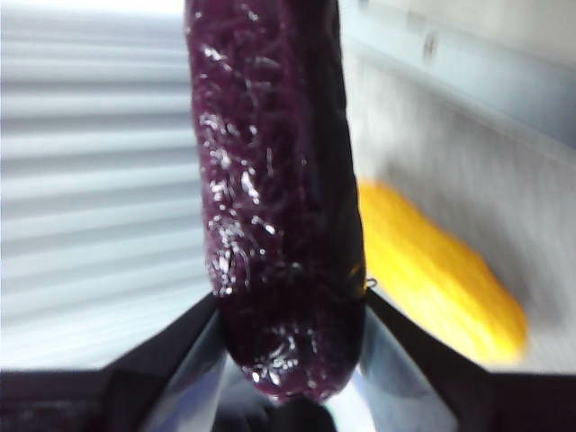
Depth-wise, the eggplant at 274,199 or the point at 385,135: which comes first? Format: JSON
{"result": "eggplant at 274,199"}

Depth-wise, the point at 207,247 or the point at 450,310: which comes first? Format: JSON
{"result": "point at 207,247"}

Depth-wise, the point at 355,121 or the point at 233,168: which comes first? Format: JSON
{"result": "point at 233,168"}

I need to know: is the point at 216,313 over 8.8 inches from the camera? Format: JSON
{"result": false}

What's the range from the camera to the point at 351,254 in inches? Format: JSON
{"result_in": 3.9}

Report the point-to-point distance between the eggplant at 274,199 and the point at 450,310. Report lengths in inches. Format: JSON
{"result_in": 5.6}

